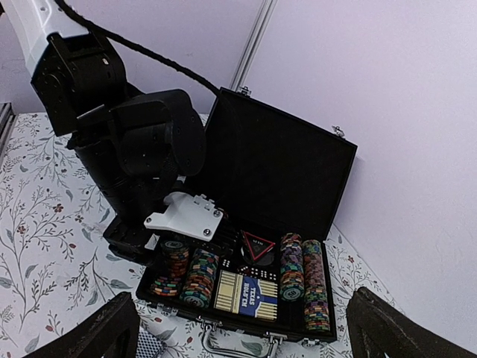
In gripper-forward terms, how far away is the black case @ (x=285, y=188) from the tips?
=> around 35.6 centimetres
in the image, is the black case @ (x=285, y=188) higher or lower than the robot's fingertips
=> higher
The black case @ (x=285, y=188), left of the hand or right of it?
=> right
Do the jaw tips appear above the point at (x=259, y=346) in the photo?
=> yes
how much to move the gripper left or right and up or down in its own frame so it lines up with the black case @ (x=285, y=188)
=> right: 8.6 centimetres and down: 13.3 centimetres
